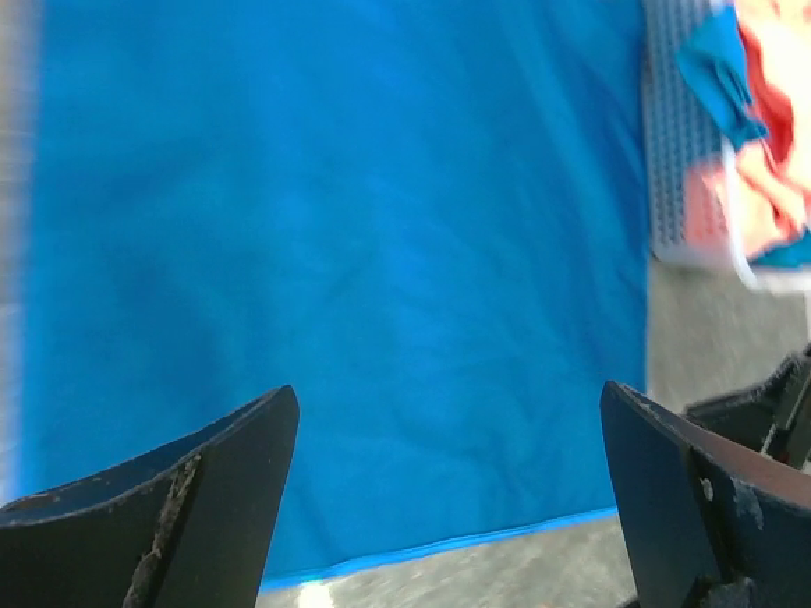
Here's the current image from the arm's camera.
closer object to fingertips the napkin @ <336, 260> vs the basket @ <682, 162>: The napkin.
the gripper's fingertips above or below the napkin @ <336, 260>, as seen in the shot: Below.
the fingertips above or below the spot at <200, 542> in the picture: Above.
